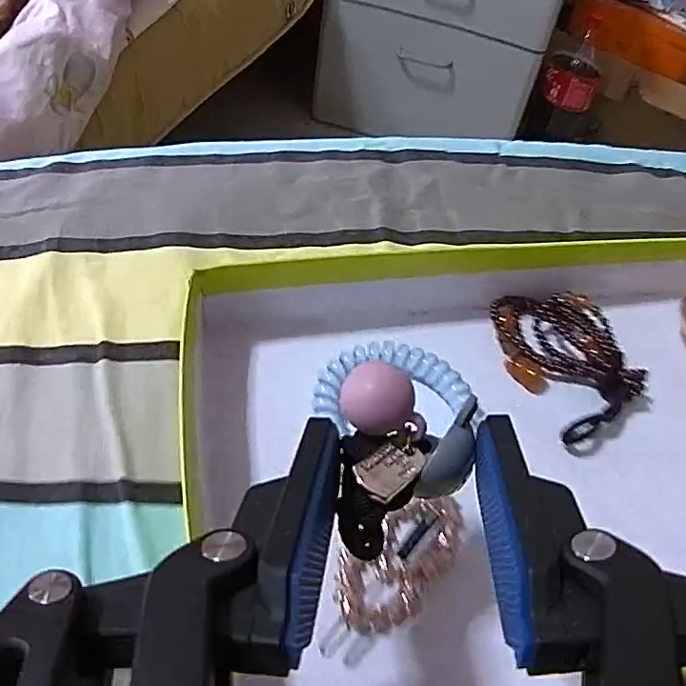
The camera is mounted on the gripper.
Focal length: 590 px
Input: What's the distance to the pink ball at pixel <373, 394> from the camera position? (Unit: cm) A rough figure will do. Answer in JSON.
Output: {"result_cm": 11}
